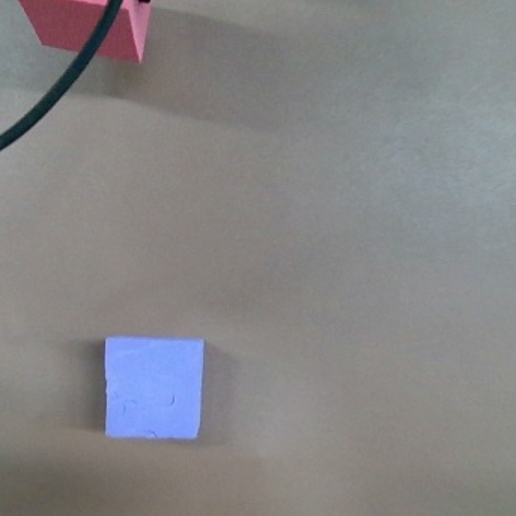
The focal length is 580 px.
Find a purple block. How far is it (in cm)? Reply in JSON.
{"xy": [152, 388], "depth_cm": 36.1}
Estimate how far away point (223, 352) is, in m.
0.409
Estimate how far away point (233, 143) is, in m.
0.393
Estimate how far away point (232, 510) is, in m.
0.422
